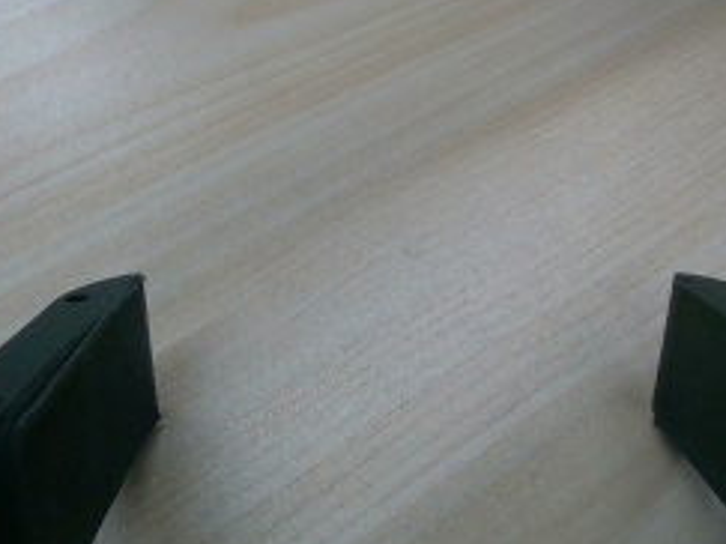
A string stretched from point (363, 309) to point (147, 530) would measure 50 mm.
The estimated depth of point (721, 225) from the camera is 128 mm.
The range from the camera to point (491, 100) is 142 mm.
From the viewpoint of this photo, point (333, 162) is 133 mm away.
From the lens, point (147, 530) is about 99 mm away.
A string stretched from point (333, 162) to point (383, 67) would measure 29 mm.
